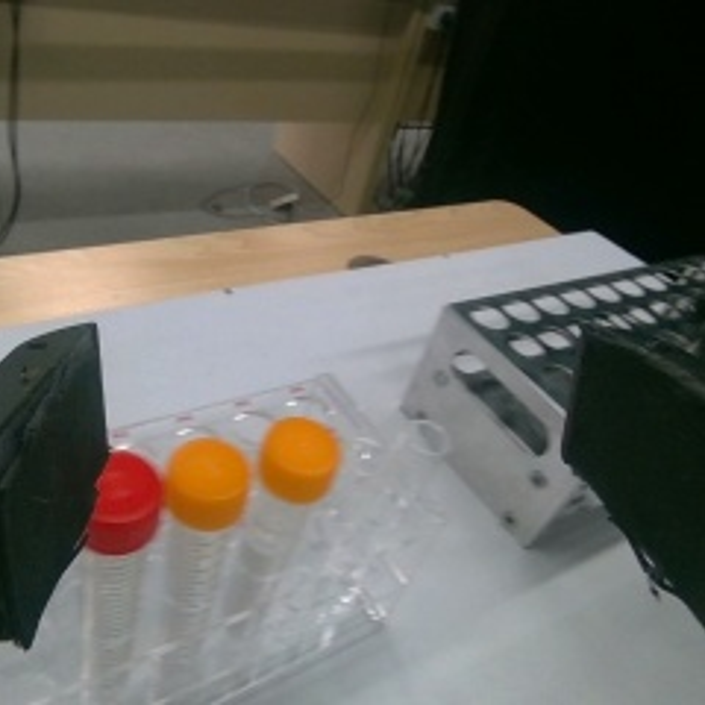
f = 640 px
If you rotated the image a full 360 degrees, which side of the red cap located at (121, 521) would the orange cap located at (304, 456) be on, right or left?
right

If you ran np.fliplr on the photo, which side would the perforated metal rack located at (492, 377) appear on, left or right?
left

If a laser dot intended for the red cap located at (121, 521) fell on the orange cap located at (304, 456), would the dot be off to the left or right of where it should be?
right

